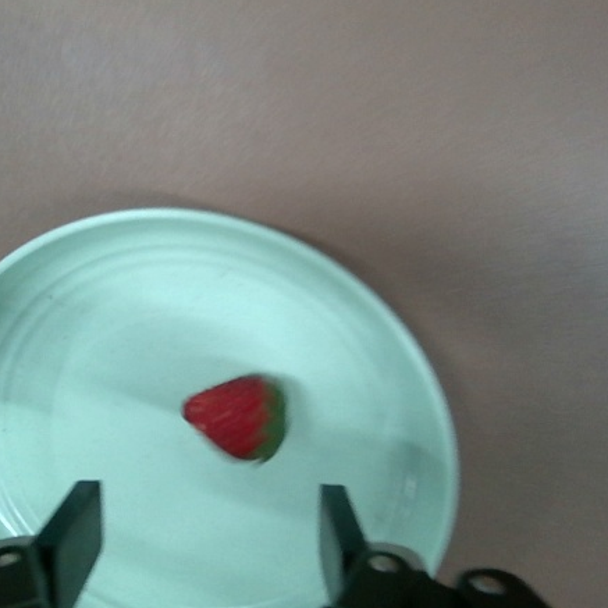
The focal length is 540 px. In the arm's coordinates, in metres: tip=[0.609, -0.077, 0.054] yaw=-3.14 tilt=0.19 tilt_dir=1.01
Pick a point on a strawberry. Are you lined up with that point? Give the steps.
Strawberry: pixel (241, 413)
Going straight down, the gripper lands at: (227, 462)
Error right in the image ≈ 0.006 m
Error up in the image ≈ 0.021 m
Image right, in the arm's axes = (cos(yaw), sin(yaw)) = (cos(-3.14), sin(-3.14)) = (-1.000, -0.002)
Image up, in the arm's axes = (-sin(yaw), cos(yaw)) = (0.002, -1.000)
Move = error right × image right + error up × image up = 0.006 × (-1.000, -0.002) + 0.021 × (0.002, -1.000) = (-0.006, -0.021) m
Target = tip + move = (0.609, -0.077) + (-0.006, -0.021) = (0.603, -0.098) m
Distance to move = √((-0.006)² + (-0.021)²) = 0.022 m
Lined up (within 0.02 m)? 0.022 ≥ 0.02, so no
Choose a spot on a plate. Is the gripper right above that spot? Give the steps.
Plate: pixel (74, 352)
Going straight down, the gripper lands at: (227, 462)
Error right in the image ≈ -0.061 m
Error up in the image ≈ 0.038 m
Image right, in the arm's axes = (cos(yaw), sin(yaw)) = (cos(-3.14), sin(-3.14)) = (-1.000, -0.002)
Image up, in the arm's axes = (-sin(yaw), cos(yaw)) = (0.002, -1.000)
Move = error right × image right + error up × image up = -0.061 × (-1.000, -0.002) + 0.038 × (0.002, -1.000) = (0.061, -0.038) m
Target = tip + move = (0.609, -0.077) + (0.061, -0.038) = (0.670, -0.115) m
Distance to move = √(0.061² + (-0.038)²) = 0.072 m
Lined up (within 0.02 m)? 0.072 ≥ 0.02, so no
